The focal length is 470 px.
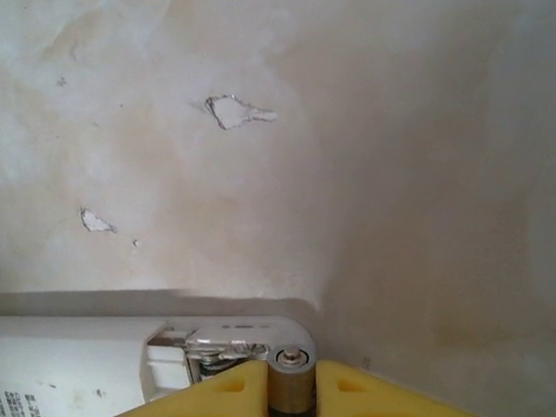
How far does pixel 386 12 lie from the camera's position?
0.269 ft

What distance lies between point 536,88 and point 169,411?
0.08 metres

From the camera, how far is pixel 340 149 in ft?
0.30

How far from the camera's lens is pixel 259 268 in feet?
0.34

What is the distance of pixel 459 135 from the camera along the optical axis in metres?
0.08

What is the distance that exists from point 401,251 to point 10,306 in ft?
0.41

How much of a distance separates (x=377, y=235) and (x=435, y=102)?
27 mm

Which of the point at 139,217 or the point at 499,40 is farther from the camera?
the point at 139,217

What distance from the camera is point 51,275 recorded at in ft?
0.45

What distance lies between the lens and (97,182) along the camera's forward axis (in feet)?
0.40

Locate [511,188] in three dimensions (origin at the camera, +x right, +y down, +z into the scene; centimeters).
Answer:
(4.1, -0.3, 7.9)

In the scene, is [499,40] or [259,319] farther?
[259,319]

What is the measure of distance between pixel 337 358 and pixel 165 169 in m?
0.06

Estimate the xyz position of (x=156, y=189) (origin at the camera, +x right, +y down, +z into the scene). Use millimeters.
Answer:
(-29, -5, 113)

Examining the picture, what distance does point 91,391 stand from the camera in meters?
0.11

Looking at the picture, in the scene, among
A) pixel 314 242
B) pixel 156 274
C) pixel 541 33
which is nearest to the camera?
pixel 541 33

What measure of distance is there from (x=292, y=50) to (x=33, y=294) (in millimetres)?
109

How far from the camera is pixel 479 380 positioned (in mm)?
89

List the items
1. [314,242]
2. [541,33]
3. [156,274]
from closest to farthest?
[541,33]
[314,242]
[156,274]

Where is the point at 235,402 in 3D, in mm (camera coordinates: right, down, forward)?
(-7, 31, 73)

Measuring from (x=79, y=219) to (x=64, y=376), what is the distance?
40 millimetres

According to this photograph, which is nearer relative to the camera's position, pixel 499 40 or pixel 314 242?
pixel 499 40

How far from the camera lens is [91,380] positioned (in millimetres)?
111
